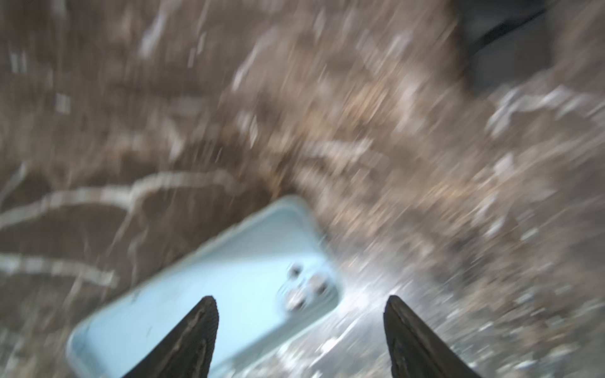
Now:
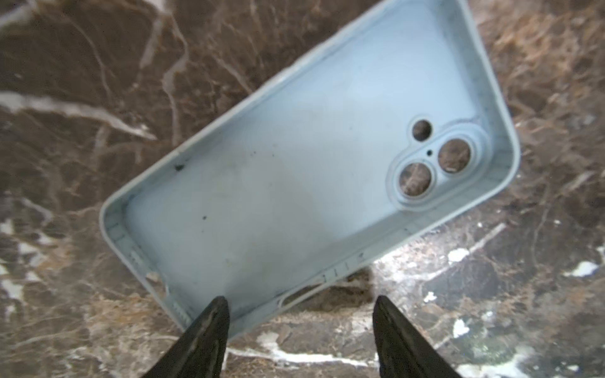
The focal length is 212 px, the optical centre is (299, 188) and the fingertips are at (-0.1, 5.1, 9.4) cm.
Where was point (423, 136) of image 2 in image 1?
[296, 274]
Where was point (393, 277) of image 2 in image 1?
[289, 364]
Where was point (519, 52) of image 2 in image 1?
[343, 228]
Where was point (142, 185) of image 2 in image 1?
[103, 314]
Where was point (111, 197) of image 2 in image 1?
[79, 325]
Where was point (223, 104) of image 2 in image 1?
[170, 258]
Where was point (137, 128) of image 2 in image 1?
[104, 281]
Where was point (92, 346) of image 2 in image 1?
out of view
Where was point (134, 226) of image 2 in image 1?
[92, 342]
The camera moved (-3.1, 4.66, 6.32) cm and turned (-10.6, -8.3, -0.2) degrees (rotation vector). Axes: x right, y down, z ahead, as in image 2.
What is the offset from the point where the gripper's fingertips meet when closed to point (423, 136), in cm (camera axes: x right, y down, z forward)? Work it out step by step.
In image 1: (296, 274)
Lens distortion: small
With the camera's turn undone = (296, 274) rotated by (10.6, 8.3, 0.2) degrees = (326, 232)
Shift in x = 326 - 423 = -97 px
Pixels from centre = 326 - 299 = 27 px
Depth = (focal length · move right - pixels from centre · move ahead) / shift = (212 · (-3.1) - 27 · 6.32) / (-97) = (-657.2 - 170.64) / (-97) = -827.84 / (-97) = 8.5 cm
Right of the camera = (x - centre x) · depth / focal length = (423 - 299) · 8.5 / 212 = 5.0 cm
Down from the camera = (y - centre y) · depth / focal length = (136 - 188) · 8.5 / 212 = -2.1 cm
From the fingertips = (right, down, depth) - fingertips = (5.0, -2.1, 8.5) - (-0.1, 5.1, 9.4) = (5.1, -7.2, -0.9) cm
If I closed now, would that point be between the fingertips? no
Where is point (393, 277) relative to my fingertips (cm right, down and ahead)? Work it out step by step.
In image 1: (289, 364)
Lens distortion: small
With the camera's turn undone = (289, 364) rotated by (10.6, 8.3, 0.2) degrees = (319, 306)
Shift in x = 319 - 393 = -74 px
Pixels from centre = 319 - 299 = 20 px
Depth = (focal length · move right - pixels from centre · move ahead) / shift = (212 · (-3.1) - 20 · 6.32) / (-74) = (-657.2 - 126.4) / (-74) = -783.6 / (-74) = 10.6 cm
Right of the camera ≈ 4.7 cm
Down from the camera ≈ 4.2 cm
From the fingertips = (right, down, depth) - fingertips = (4.7, 4.2, 10.6) - (-0.1, 5.1, 9.4) = (4.8, -0.9, 1.2) cm
If I closed now, would that point be between the fingertips? maybe
